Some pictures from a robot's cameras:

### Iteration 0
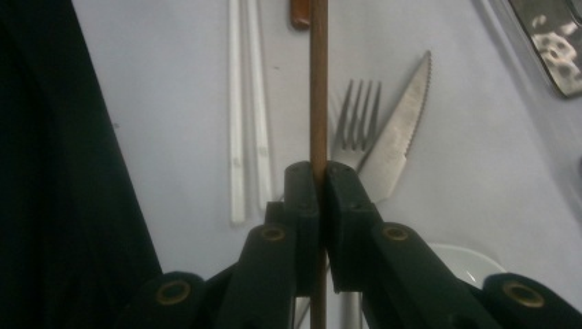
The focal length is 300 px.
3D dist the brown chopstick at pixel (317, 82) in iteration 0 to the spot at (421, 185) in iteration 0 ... 12.2 centimetres.

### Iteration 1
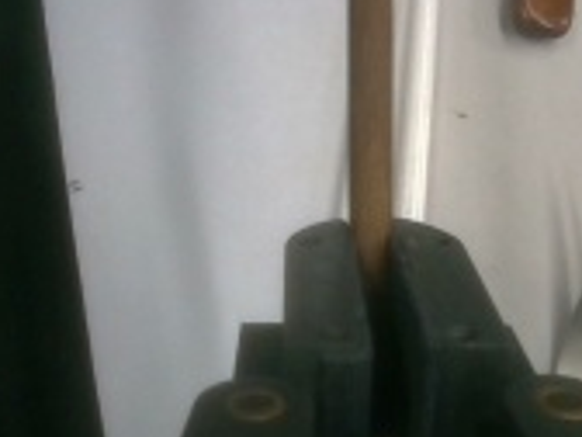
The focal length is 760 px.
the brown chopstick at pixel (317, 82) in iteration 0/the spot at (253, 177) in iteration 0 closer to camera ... The brown chopstick at pixel (317, 82) in iteration 0.
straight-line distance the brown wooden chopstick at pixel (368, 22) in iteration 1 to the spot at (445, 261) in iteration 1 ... 3.0 centimetres.

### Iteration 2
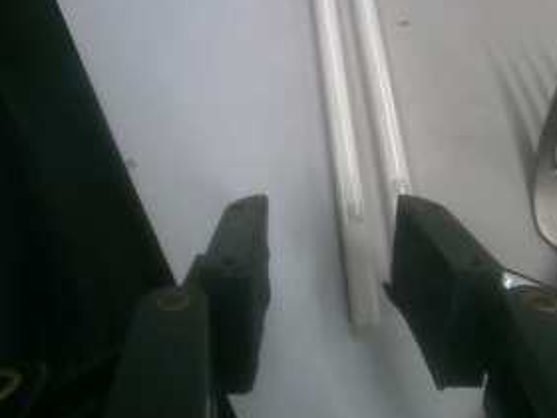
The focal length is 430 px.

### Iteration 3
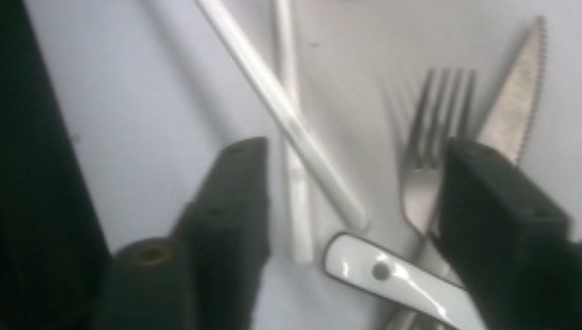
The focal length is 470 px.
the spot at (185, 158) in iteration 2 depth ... 13.6 centimetres.
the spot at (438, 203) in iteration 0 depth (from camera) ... 17.8 centimetres.
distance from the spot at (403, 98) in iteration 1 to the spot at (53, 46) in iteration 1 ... 8.7 centimetres.
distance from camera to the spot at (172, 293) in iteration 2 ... 7.2 centimetres.
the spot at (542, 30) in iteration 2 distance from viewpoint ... 13.1 centimetres.
